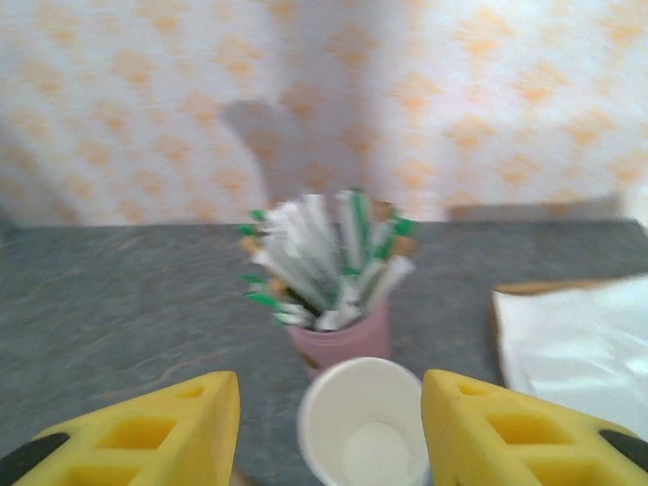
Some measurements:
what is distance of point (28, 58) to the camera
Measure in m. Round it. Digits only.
0.52
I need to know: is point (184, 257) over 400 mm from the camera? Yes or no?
Yes.
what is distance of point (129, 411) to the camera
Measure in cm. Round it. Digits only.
7
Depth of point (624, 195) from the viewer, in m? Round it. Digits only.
0.56
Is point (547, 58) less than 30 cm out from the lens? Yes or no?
No.
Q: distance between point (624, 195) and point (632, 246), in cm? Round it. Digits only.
7
